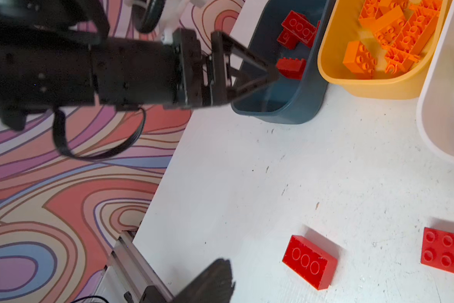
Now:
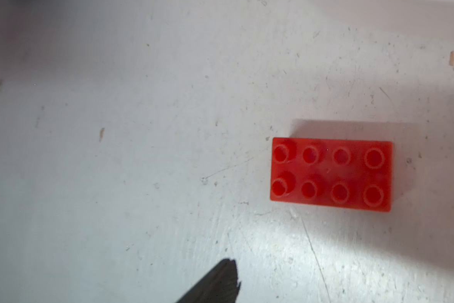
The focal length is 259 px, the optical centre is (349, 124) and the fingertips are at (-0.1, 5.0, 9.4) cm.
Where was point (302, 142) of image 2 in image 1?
[442, 232]
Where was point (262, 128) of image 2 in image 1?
[413, 219]
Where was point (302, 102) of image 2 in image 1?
[439, 208]
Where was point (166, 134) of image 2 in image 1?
[354, 212]
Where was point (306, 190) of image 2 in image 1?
[444, 261]
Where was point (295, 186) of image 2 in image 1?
[436, 258]
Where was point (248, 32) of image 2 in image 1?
[408, 163]
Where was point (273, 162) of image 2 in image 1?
[424, 241]
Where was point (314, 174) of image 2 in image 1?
[449, 252]
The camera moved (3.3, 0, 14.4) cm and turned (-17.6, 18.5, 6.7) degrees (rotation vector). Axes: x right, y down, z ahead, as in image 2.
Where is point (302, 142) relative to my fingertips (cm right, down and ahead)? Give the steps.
Same point in image 1: (442, 232)
Lens distortion: small
Corrected for the turn = (442, 232) rotated by (17.6, -18.5, -6.7) degrees = (357, 137)
Parallax in x = 357 - 302 = 55 px
Pixels from centre = 357 - 349 = 8 px
Depth = (focal length * move right - pixels from centre * move ahead) / parallax = (259 * 3.3 - 8 * 14.4) / 55 = (854.7 - 115.2) / 55 = 739.5 / 55 = 13.4 cm
Right of the camera = (x - centre x) * depth / focal length = (302 - 349) * 13.4 / 259 = -2.4 cm
Down from the camera = (y - centre y) * depth / focal length = (142 - 124) * 13.4 / 259 = 0.9 cm
Offset = (right, down, depth) - fingertips = (-2.4, 0.9, 13.4) - (-0.1, 5.0, 9.4) = (-2.3, -4.1, 4.0) cm
Between the fingers? no
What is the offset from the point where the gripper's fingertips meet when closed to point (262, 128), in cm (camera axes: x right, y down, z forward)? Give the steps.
Same point in image 1: (413, 219)
Lens distortion: small
Corrected for the turn = (413, 219) rotated by (17.6, -18.5, -6.7) degrees = (332, 131)
Parallax in x = 332 - 262 = 70 px
Pixels from centre = 332 - 349 = -17 px
Depth = (focal length * move right - pixels from centre * move ahead) / parallax = (259 * 3.3 - (-17) * 14.4) / 70 = (854.7 - (-244.8)) / 70 = 1099.5 / 70 = 15.7 cm
Right of the camera = (x - centre x) * depth / focal length = (262 - 349) * 15.7 / 259 = -5.3 cm
Down from the camera = (y - centre y) * depth / focal length = (128 - 124) * 15.7 / 259 = 0.2 cm
Offset = (right, down, depth) - fingertips = (-5.3, 0.2, 15.7) - (-0.1, 5.0, 9.4) = (-5.2, -4.8, 6.3) cm
Between the fingers? no
